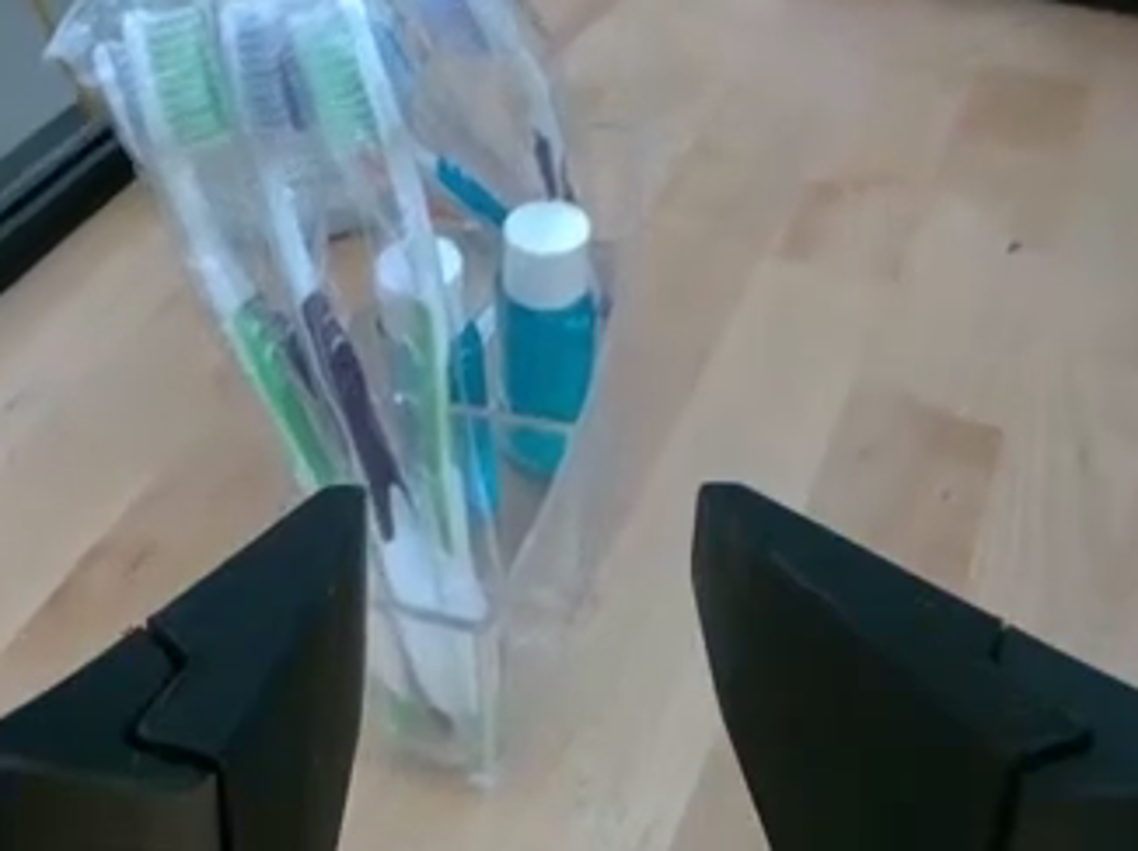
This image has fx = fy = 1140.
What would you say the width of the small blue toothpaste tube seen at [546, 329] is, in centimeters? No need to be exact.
Roughly 3 centimeters
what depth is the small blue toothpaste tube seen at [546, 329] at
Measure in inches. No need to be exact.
Roughly 12 inches
